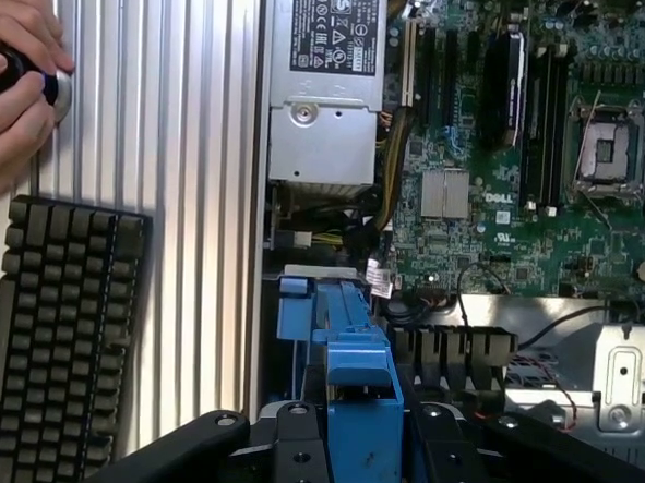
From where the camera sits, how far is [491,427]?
4.00 inches

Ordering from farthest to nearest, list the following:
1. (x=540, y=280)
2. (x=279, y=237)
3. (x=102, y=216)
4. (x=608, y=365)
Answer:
(x=540, y=280), (x=102, y=216), (x=608, y=365), (x=279, y=237)

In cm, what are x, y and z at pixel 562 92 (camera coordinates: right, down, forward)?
(22.6, -14.1, 40.2)

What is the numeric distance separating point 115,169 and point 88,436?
0.255 metres

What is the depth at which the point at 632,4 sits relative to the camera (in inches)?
15.85

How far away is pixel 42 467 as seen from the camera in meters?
0.389

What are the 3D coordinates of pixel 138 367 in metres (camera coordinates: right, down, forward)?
(-0.184, 0.126, 0.425)

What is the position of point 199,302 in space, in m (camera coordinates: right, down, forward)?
(-0.123, 0.061, 0.427)

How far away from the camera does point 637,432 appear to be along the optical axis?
13.32 inches

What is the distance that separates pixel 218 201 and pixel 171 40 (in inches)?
6.38

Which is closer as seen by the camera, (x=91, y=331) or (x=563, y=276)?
(x=91, y=331)

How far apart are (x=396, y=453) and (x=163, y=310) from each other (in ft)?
1.177

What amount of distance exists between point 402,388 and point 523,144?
0.351 meters

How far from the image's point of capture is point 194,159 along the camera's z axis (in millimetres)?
422

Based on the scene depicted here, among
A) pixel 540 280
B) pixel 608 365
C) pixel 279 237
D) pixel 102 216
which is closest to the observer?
pixel 279 237

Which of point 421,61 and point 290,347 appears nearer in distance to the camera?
point 290,347

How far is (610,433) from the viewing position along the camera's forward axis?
0.337 metres

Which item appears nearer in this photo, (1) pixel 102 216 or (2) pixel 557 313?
(1) pixel 102 216

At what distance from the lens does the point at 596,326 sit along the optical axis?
0.340 m

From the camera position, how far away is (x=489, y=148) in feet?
1.223

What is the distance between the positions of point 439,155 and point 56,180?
372 millimetres

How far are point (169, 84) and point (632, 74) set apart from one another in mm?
445

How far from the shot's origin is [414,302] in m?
0.411
